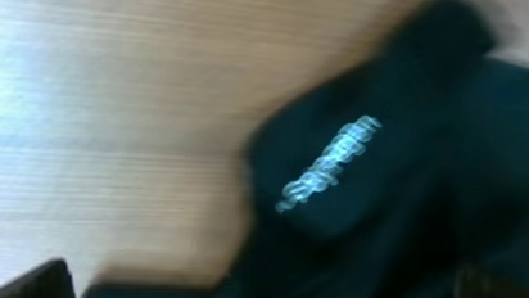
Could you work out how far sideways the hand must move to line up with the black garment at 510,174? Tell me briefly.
Something like 0.146 m right.
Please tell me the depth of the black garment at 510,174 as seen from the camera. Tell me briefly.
It's about 0.247 m away.
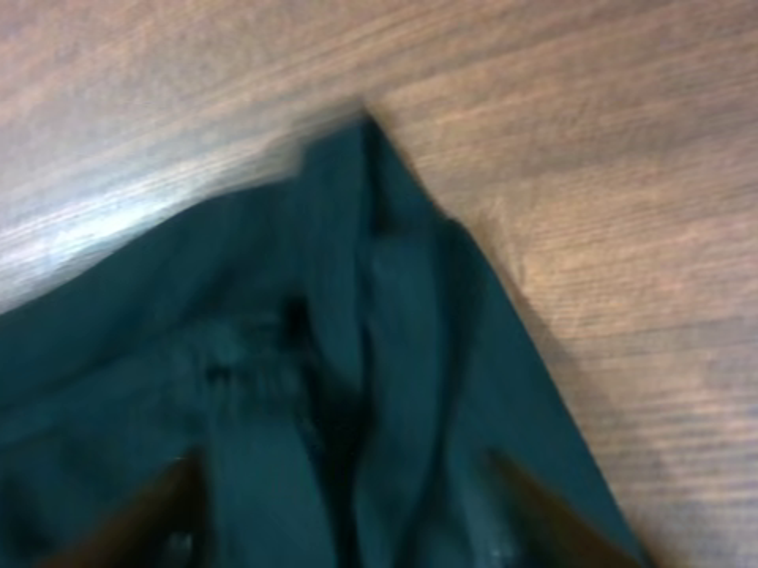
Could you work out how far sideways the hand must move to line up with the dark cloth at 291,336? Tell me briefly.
Something like 0.023 m left.
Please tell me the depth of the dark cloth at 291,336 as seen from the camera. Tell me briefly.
It's about 0.192 m away.
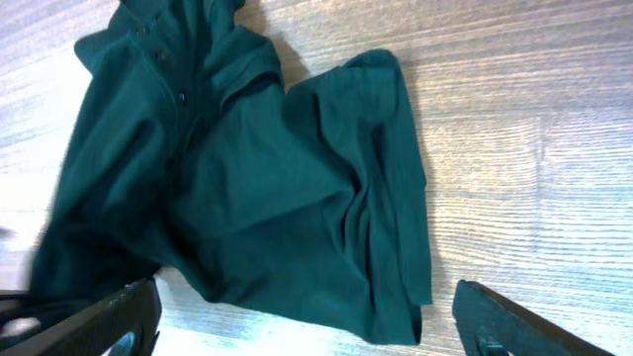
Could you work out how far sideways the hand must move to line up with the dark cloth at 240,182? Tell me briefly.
Something like 0.060 m left.
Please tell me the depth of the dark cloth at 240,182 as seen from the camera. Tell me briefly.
It's about 0.259 m away.
